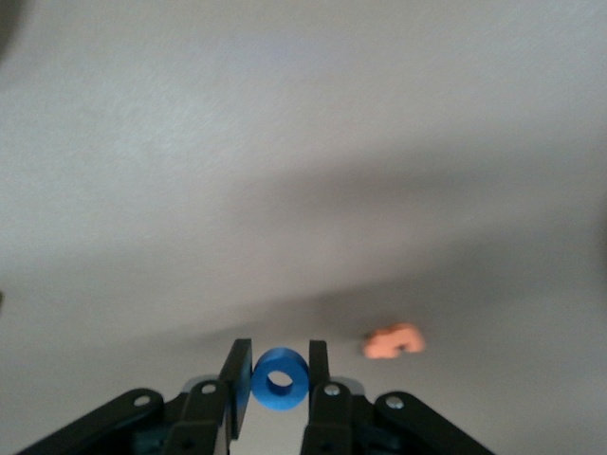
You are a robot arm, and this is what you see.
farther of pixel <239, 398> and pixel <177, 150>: Pixel <177, 150>
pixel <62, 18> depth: 18.8 centimeters
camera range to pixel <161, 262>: 21.3 centimeters
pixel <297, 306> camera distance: 21.8 centimeters
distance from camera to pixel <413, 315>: 21.8 centimeters
